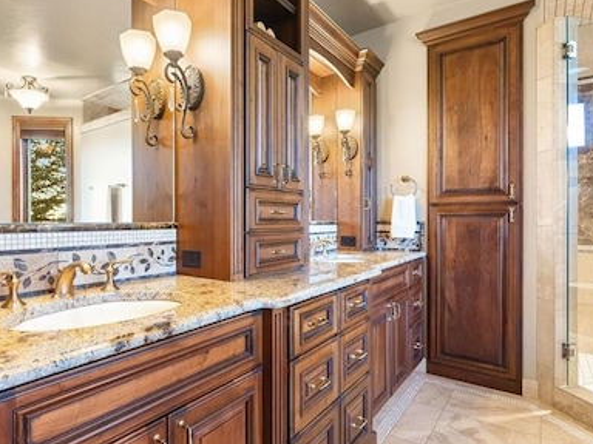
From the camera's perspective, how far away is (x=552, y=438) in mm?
2261

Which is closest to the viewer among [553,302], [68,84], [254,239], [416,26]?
[68,84]

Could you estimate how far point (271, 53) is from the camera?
174cm

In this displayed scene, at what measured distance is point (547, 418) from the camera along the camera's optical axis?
2.49 metres

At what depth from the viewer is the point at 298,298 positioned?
4.28 ft

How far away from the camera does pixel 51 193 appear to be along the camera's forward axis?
4.07 feet

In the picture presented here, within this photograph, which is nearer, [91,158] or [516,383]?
[91,158]

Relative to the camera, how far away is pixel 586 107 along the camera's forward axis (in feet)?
9.34

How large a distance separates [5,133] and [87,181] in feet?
0.98

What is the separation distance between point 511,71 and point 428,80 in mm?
508

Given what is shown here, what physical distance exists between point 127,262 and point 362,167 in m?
2.04

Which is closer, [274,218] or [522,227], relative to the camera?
[274,218]

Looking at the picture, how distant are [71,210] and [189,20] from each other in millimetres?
874

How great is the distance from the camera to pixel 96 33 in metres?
1.41

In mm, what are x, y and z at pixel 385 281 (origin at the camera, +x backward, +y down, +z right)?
(-2264, 320, 458)

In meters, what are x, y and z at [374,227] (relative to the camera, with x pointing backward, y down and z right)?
(-3.23, 0.04, 0.57)

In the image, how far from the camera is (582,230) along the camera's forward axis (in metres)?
2.81

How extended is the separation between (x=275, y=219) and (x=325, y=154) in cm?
133

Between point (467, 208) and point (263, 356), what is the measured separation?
84.6 inches

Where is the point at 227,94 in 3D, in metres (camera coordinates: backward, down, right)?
(-1.53, -0.49, -0.27)

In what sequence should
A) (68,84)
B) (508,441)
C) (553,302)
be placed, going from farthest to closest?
(553,302)
(508,441)
(68,84)

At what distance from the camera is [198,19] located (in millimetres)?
1601
